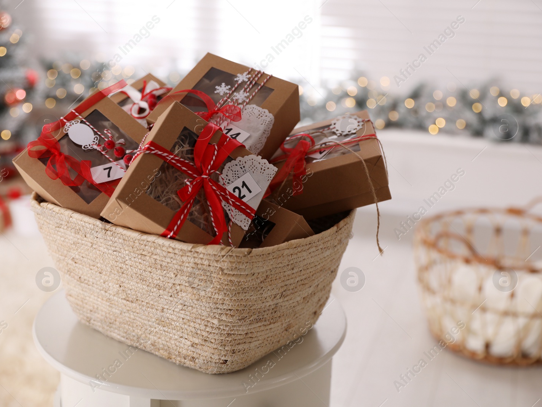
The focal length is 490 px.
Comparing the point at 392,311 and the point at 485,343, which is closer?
the point at 485,343

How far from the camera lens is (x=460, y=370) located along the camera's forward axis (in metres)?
1.67

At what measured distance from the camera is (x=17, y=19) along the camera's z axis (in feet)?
10.9

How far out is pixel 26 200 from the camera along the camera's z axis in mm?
2561

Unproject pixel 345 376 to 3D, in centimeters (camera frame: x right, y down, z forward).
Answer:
(26, 59, 166)

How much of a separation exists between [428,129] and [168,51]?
178 centimetres

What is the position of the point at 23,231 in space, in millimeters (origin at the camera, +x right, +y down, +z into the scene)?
(-1287, 145, 2543)

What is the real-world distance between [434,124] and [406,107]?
19cm

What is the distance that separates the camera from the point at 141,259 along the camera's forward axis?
2.22 feet

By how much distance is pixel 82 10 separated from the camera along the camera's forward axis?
132 inches

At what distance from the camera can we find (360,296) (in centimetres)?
213

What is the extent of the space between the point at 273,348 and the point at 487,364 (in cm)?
124

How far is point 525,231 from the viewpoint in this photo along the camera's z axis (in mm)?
2197

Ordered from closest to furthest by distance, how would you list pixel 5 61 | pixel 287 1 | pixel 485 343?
pixel 485 343 < pixel 5 61 < pixel 287 1

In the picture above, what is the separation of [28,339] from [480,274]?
1.60 metres

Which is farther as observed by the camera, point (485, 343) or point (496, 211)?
point (496, 211)

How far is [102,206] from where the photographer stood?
766 mm

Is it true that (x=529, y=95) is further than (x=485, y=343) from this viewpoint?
Yes

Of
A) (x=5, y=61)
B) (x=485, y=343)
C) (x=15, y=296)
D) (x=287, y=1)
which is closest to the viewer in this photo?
(x=485, y=343)

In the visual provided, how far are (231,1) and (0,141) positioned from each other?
1585 mm

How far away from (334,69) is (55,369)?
225cm

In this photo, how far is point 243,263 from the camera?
2.06ft

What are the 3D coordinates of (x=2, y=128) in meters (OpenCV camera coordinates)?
(-1.38, -0.38, 2.51)
